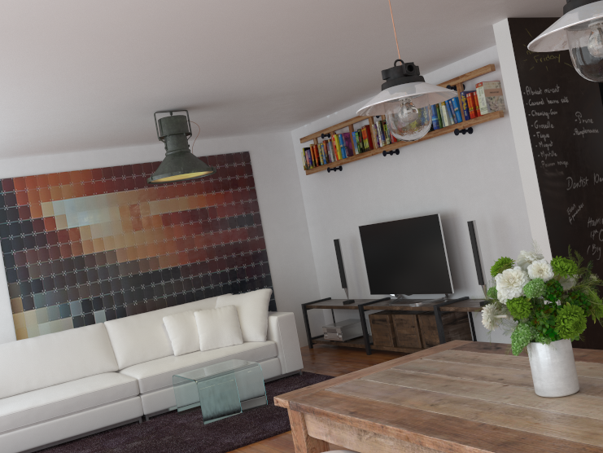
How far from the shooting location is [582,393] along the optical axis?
2.16 m

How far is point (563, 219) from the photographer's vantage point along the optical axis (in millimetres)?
4902

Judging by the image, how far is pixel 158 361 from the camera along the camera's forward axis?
6458mm

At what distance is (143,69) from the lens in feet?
14.7

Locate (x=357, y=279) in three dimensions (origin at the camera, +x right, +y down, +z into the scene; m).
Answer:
(0.61, 0.57, 7.82)

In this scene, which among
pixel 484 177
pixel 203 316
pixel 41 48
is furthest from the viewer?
pixel 203 316

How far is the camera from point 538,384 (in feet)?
7.22

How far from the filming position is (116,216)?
7.42 meters

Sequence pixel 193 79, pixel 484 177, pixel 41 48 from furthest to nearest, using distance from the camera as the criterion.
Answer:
pixel 484 177 → pixel 193 79 → pixel 41 48

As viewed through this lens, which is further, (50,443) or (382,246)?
(382,246)

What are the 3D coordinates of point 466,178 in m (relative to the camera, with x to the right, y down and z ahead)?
(1.41, -0.41, 6.16)

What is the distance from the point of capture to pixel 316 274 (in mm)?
8541

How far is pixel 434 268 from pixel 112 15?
391 cm

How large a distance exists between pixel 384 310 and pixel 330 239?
3.67 ft

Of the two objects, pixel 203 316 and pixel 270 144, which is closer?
pixel 203 316

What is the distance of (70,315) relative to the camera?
7104 mm

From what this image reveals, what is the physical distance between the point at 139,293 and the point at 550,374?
583cm

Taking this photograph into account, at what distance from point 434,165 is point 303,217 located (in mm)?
2393

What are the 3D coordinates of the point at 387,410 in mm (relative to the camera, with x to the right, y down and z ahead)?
(280, 595, 2359)

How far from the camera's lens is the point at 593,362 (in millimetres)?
2499

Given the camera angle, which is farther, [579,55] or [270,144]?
[270,144]

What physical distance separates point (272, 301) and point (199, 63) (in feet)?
13.5

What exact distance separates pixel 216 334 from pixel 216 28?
134 inches
